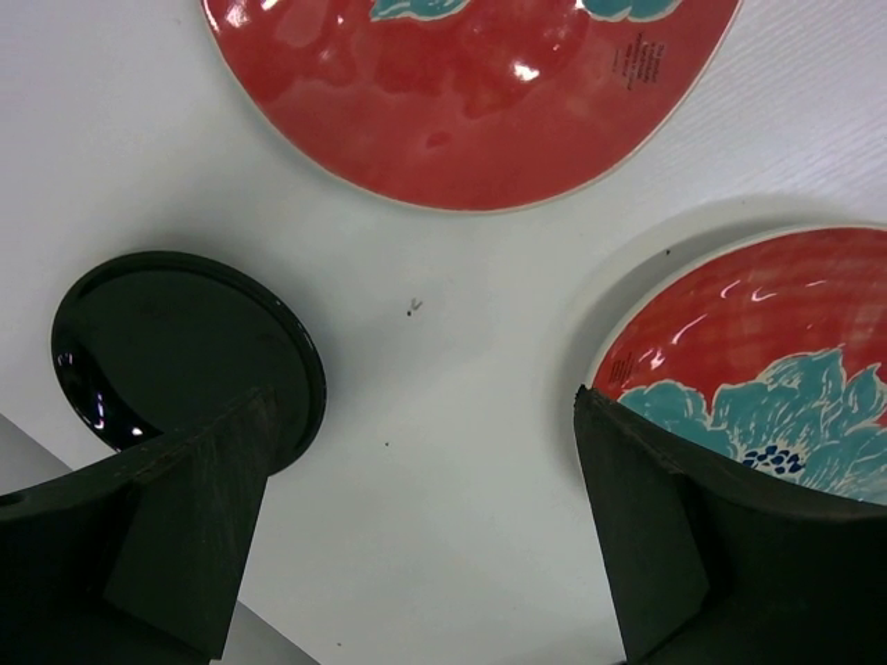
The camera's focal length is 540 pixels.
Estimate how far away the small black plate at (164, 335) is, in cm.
28.4
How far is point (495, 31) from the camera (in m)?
0.224
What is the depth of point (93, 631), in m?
0.073
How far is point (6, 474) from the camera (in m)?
0.361
